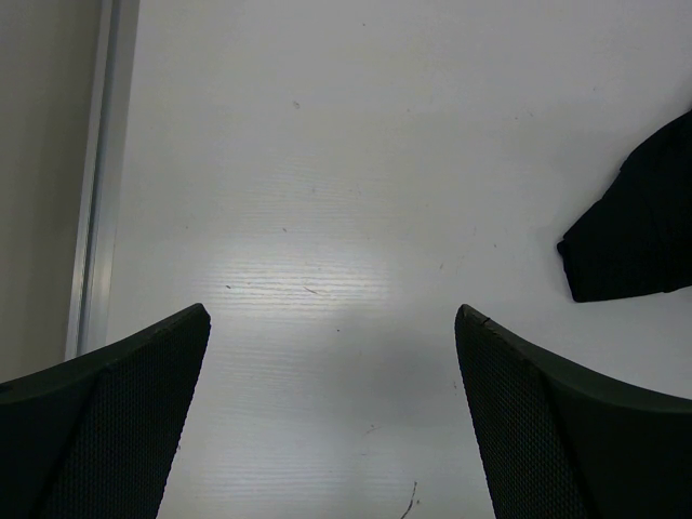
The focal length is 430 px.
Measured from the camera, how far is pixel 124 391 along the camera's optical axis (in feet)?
0.306

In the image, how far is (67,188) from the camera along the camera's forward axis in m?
0.395

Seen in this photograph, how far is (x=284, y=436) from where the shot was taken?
1.155 feet

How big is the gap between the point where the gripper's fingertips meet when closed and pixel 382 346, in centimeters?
22.1

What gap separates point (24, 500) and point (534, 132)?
418 mm

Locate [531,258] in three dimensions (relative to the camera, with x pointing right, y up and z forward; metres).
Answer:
(0.162, 0.004, 0.370)

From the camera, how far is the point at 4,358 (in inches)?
13.31

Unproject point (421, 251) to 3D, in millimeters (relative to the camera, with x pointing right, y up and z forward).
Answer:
(65, 11, 371)

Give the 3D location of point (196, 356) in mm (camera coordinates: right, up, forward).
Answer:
(-48, -30, 137)

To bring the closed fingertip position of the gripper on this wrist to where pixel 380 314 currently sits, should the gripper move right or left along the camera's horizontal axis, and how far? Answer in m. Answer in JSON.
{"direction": "right", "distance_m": 0.035}

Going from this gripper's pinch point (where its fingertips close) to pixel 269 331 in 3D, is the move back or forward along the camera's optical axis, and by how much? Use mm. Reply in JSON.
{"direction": "forward", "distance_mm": 213}

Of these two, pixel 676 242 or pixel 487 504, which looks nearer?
pixel 487 504

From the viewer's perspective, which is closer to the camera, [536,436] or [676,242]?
[536,436]

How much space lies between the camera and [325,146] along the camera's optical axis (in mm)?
382

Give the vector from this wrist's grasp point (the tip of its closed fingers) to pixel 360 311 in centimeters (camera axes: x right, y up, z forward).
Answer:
(1.8, -2.5, 21.5)

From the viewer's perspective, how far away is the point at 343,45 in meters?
0.394

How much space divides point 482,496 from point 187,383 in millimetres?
312

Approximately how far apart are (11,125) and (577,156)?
47.9cm

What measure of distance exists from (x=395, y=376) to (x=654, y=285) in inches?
9.37

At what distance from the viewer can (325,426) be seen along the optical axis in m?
0.353

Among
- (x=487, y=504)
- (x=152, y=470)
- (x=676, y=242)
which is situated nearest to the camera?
(x=152, y=470)

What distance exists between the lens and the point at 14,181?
0.339m

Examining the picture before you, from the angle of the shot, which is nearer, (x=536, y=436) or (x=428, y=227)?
(x=536, y=436)

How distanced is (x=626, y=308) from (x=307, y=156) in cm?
30.9

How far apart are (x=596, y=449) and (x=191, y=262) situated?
35.1 cm

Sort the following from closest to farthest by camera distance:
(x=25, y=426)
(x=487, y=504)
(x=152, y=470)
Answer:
(x=25, y=426) → (x=152, y=470) → (x=487, y=504)

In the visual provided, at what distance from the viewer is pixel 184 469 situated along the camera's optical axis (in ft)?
1.143
